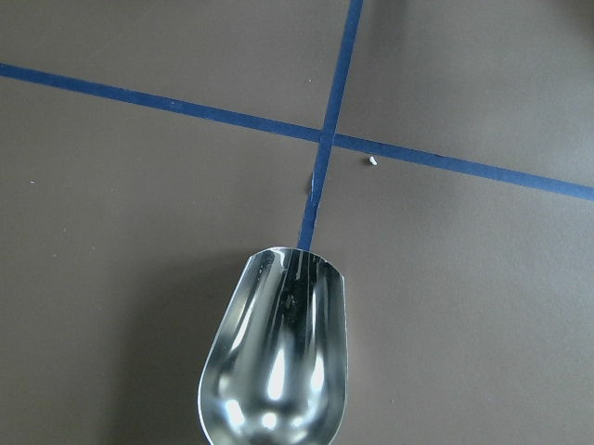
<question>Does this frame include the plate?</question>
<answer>no</answer>
<question>Find the distance between the surface at (258,341) and the camera. Give it in cm. Answer in a sentence.</question>
<answer>From the lens, the surface at (258,341) is about 30.0 cm away.</answer>
<question>Please tell me the depth of the surface at (80,345) as seen from the camera. Give it in cm. Answer in a sentence.</question>
<answer>From the look of it, the surface at (80,345) is 32.2 cm from the camera.</answer>
<question>From where this photo was taken, how far away is the metal scoop, in cm? Answer in a sentence.</question>
<answer>The metal scoop sits 30.1 cm from the camera.</answer>
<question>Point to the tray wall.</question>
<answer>I'd need a view that shows the tray wall, and this one doesn't.</answer>
